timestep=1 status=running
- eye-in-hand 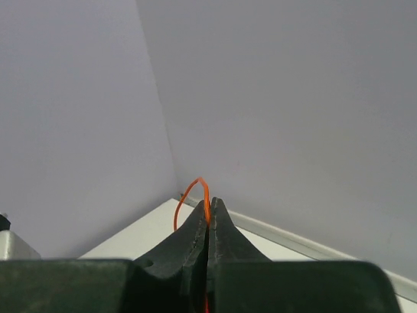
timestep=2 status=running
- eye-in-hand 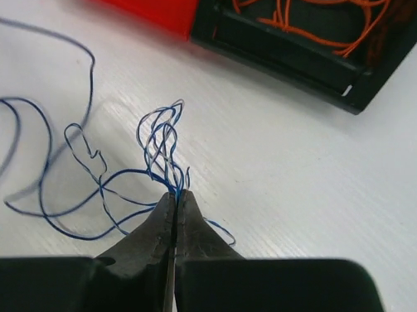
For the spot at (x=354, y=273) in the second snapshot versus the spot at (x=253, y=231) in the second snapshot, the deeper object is the spot at (x=253, y=231) in the second snapshot.
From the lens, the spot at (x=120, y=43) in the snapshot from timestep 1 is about 608mm away.
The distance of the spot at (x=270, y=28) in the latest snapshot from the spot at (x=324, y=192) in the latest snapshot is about 113mm.
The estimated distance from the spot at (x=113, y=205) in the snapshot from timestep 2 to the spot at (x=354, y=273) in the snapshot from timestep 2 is 206mm.
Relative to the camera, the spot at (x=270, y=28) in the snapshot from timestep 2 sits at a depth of 201mm.
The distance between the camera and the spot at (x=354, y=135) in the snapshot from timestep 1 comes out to 442mm.
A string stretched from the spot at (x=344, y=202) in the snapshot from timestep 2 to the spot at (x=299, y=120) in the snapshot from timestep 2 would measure 63mm.
